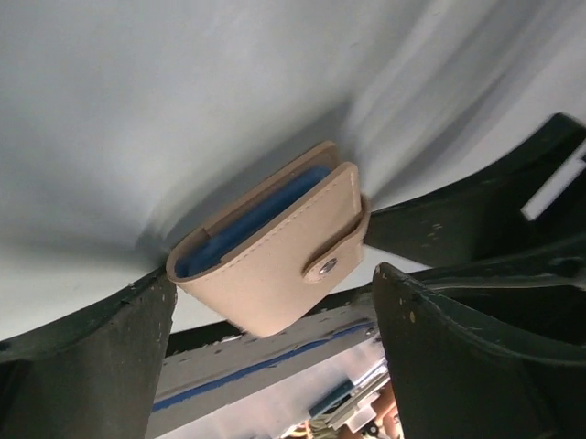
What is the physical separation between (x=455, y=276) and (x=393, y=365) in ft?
0.194

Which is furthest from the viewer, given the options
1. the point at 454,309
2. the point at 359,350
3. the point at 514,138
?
the point at 359,350

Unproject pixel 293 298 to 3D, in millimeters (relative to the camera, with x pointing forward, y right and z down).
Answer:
(188, 0, 38)

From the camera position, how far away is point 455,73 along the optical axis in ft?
0.567

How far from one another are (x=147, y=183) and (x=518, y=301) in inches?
5.93

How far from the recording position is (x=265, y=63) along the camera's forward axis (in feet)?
0.348

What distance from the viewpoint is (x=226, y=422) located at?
1.335ft

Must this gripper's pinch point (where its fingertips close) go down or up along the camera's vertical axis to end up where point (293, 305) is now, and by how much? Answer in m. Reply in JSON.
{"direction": "down", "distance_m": 0.023}

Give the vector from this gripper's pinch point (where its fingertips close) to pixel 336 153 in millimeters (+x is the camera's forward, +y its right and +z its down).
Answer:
(6, 25, -45)

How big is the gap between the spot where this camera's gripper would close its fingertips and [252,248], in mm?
19

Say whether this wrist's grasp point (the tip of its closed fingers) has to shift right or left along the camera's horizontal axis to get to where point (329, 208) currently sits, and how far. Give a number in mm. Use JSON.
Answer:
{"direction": "right", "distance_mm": 22}

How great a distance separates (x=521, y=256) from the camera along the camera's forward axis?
156 millimetres

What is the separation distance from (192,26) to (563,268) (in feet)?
0.486

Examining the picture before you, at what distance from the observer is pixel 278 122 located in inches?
4.98

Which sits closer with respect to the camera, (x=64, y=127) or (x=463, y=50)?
(x=64, y=127)

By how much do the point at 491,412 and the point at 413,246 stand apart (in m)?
0.156

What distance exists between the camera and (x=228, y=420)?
40.6 cm

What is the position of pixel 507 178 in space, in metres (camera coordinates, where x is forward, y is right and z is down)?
(0.196, 0.104, -0.020)

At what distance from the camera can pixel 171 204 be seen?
0.405 ft

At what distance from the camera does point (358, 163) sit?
0.179 metres

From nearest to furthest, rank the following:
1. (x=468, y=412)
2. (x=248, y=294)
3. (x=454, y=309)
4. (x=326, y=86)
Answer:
(x=468, y=412) < (x=454, y=309) < (x=326, y=86) < (x=248, y=294)

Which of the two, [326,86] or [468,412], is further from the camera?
[326,86]

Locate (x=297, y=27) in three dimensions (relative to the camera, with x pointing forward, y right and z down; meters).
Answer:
(0.104, 0.001, -0.051)

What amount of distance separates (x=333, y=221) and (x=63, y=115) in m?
0.102

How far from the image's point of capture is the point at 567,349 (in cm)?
6.9

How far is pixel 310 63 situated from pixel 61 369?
0.326 feet

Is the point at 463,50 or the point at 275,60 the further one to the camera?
the point at 463,50
